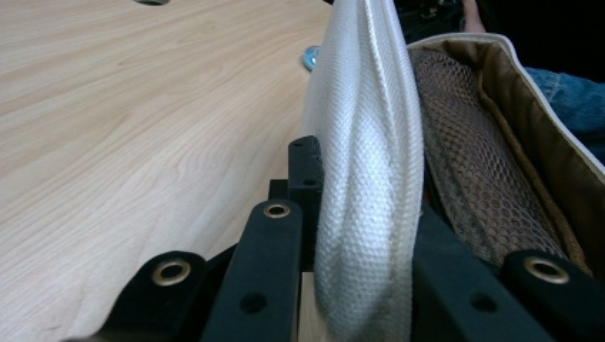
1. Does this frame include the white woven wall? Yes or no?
yes
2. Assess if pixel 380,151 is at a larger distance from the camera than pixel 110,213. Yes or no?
no
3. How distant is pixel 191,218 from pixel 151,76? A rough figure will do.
around 0.17 m
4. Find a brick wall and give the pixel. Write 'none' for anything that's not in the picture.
none
